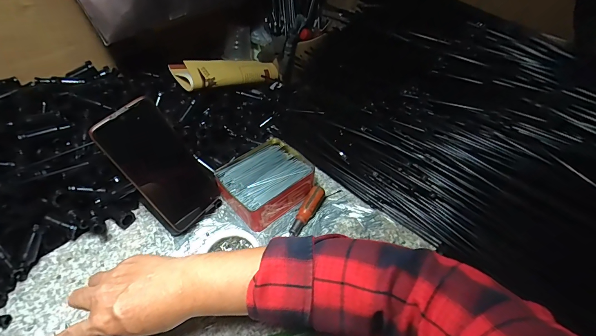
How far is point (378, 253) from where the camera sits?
0.883 ft

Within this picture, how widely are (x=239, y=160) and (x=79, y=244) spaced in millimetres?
246

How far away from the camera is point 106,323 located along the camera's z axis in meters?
0.273

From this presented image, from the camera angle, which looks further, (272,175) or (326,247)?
(272,175)

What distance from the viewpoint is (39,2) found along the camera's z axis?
472 millimetres

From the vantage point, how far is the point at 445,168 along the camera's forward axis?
0.442 m

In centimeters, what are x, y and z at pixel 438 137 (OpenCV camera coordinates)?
(20.8, -4.5, 45.9)

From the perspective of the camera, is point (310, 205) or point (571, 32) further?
point (571, 32)

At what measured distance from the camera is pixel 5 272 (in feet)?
1.223

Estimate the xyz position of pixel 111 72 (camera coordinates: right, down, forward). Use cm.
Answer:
(-33.5, -17.1, 55.6)

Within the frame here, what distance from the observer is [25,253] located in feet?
1.281

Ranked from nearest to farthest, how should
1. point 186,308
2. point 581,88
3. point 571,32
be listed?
point 186,308
point 581,88
point 571,32

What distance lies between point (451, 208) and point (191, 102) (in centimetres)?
43.5

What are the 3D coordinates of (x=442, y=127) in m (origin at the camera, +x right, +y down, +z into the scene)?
(0.216, -0.060, 0.464)

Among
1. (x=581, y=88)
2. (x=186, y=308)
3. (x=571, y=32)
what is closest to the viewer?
(x=186, y=308)

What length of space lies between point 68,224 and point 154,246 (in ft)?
0.399

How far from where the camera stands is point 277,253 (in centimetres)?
27.0

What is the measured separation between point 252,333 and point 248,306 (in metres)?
0.100

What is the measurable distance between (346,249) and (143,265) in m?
0.197

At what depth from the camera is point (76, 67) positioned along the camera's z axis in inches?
21.08

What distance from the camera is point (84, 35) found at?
0.526m

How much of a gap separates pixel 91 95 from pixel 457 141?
0.565 metres

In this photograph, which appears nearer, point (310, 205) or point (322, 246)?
point (322, 246)
